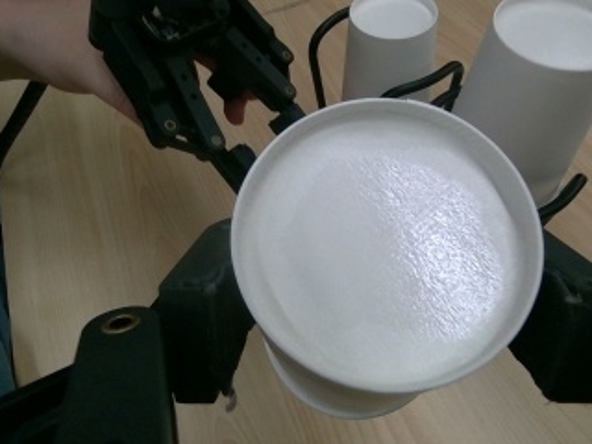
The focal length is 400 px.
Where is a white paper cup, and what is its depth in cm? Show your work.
Location: (391, 34)
Endpoints: (346, 49), (433, 49)
Size in pixels = 433 - 346 = 87 px
Physical size ~ 5.4 cm
Depth = focal length * physical size / size in pixels = 400 * 5.4 / 87 = 24.8 cm
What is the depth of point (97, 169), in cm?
38.8
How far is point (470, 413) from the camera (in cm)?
26.6
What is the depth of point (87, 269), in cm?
33.4
